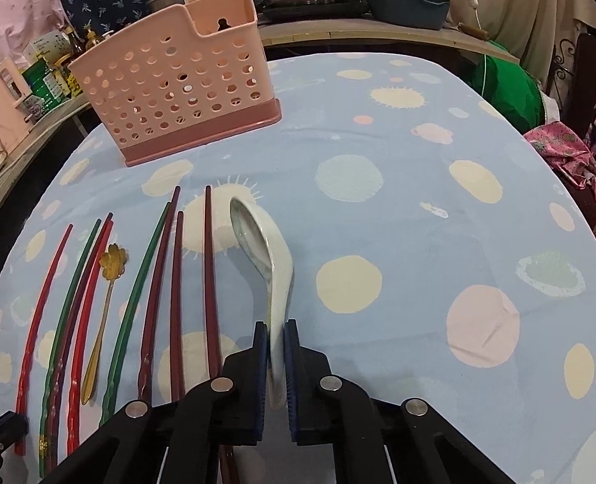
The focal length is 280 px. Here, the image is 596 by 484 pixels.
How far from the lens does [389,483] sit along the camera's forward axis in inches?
1.40

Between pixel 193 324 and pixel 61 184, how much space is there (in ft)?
1.182

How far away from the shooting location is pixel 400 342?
4.77 inches

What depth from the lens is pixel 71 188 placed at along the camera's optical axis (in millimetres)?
276

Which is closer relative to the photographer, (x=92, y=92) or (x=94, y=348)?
(x=94, y=348)

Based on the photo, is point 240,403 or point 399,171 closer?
point 240,403

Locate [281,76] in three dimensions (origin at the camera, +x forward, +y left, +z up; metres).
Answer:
(0.342, 0.018, 0.235)

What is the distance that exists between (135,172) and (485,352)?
13.01 inches

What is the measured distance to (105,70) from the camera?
0.563 ft

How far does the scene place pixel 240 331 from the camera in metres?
0.137

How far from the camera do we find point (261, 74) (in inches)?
8.61

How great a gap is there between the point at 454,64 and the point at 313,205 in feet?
2.354

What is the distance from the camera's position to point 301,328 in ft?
0.439

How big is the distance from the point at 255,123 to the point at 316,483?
0.284 m

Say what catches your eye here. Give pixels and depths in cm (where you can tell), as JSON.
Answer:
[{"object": "white ceramic soup spoon", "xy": [270, 266]}, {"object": "pink perforated plastic utensil basket", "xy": [177, 84], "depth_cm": 20.3}]

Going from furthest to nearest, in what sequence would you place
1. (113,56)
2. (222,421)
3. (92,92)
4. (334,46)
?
1. (334,46)
2. (92,92)
3. (113,56)
4. (222,421)

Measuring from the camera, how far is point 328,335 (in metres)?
0.129

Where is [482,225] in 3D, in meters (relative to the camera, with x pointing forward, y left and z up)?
(0.154, -0.123, 0.013)
